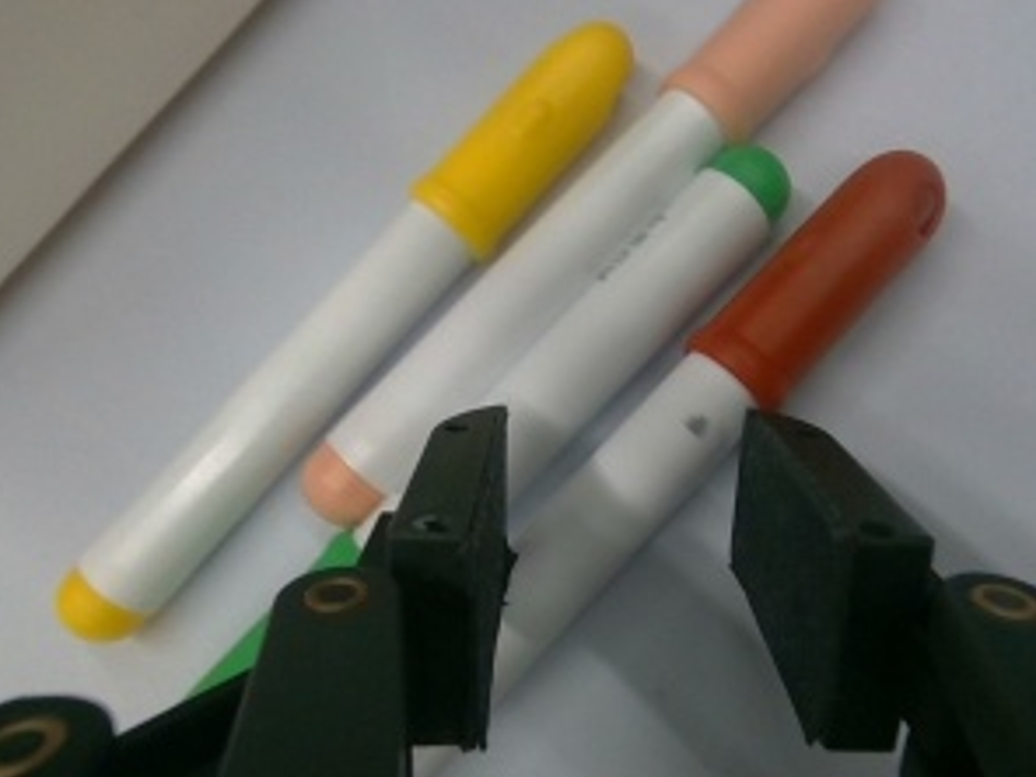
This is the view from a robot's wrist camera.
Operator: If you tore the picture into two strips with a vertical tear separating the yellow cap at 526,141 from the red-orange cap at 789,316, which strip would the red-orange cap at 789,316 be on, the right or left strip?
Robot: right
Operator: If the red-orange cap at 789,316 is going to bump into the yellow cap at 526,141 by moving sideways, it has to move which way in the picture, right or left?
Robot: left
